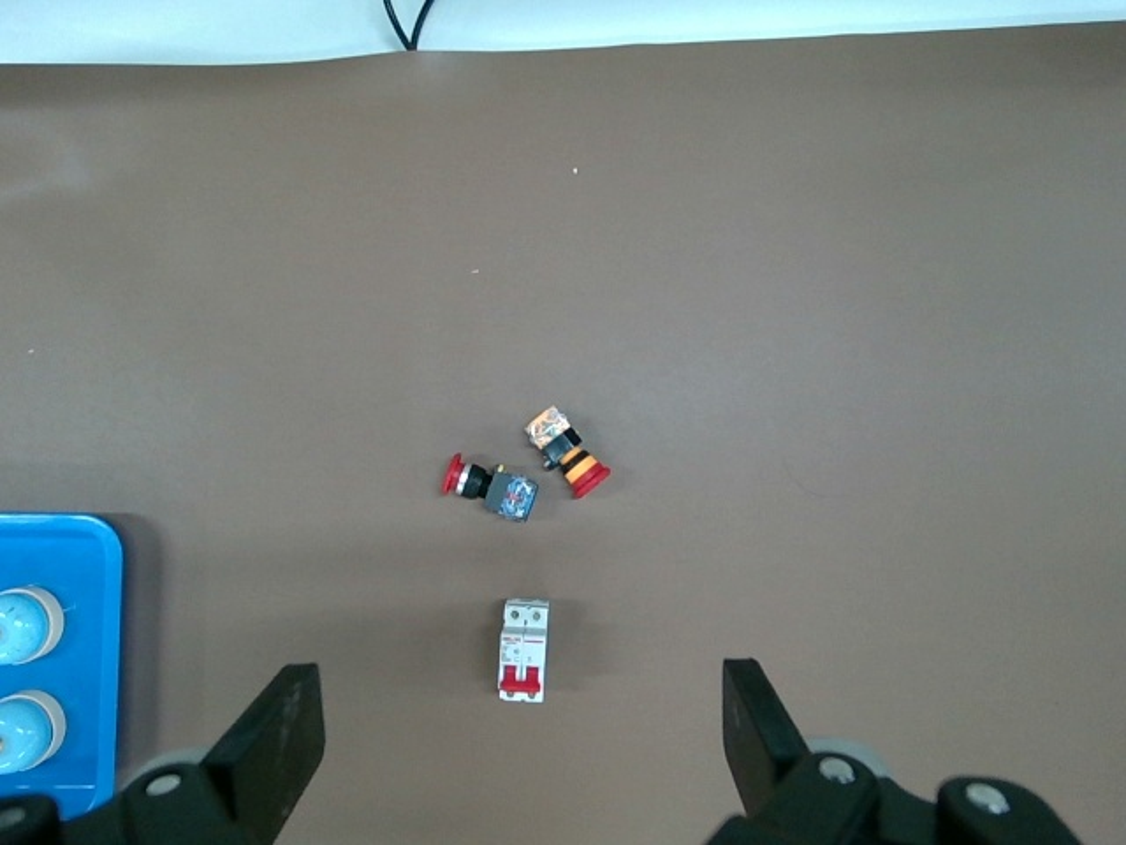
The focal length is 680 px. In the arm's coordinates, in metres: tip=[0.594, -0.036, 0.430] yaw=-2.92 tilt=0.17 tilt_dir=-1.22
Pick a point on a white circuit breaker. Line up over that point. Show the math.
White circuit breaker: at (521, 676)
Going straight down, the gripper lands at: (562, 521)
Error right in the image ≈ -0.032 m
Error up in the image ≈ -0.115 m
Image right, in the arm's axes = (cos(yaw), sin(yaw)) = (cos(-2.92), sin(-2.92)) = (-0.976, -0.220)
Image up, in the arm's axes = (-sin(yaw), cos(yaw)) = (0.220, -0.976)
Move = error right × image right + error up × image up = -0.032 × (-0.976, -0.220) + (-0.115) × (0.220, -0.976) = (0.006, 0.119) m
New position = tip + move = (0.594, -0.036) + (0.006, 0.119) = (0.600, 0.083) m
Length of the move = √(0.006² + 0.119²) = 0.119 m
Lined up to begin with (within 0.02 m)? 0.119 ≥ 0.02, so no
